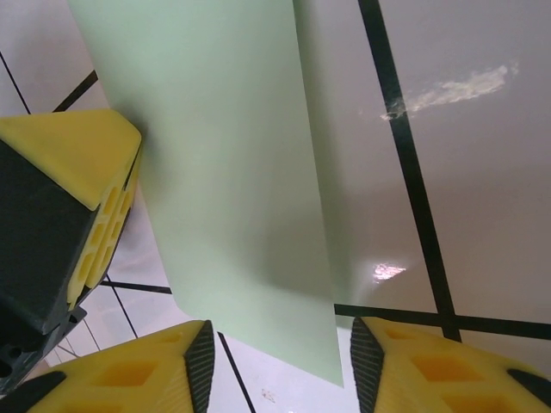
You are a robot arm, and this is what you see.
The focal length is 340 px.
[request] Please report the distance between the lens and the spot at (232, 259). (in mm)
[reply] About 126 millimeters
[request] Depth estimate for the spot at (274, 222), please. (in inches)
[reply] About 4 inches
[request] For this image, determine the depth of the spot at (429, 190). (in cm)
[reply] About 7 centimeters
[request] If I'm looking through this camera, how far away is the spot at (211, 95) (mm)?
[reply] About 101 millimeters
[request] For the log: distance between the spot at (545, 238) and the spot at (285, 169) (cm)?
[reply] About 6 centimeters
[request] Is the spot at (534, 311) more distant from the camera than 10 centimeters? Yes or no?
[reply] No
